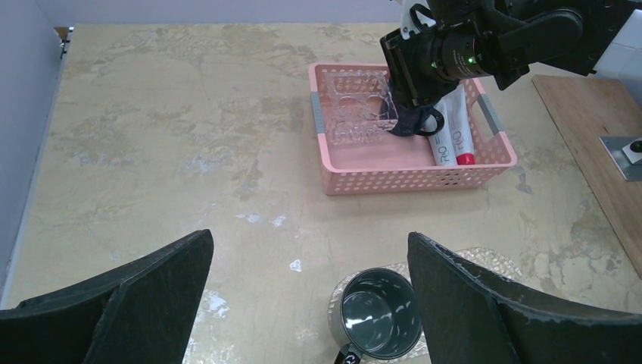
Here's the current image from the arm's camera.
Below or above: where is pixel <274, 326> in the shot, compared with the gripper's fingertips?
Below
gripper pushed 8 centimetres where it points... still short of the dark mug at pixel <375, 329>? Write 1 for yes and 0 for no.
0
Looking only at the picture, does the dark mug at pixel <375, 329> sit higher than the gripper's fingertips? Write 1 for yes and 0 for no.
0
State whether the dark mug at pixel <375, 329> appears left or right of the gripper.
Right
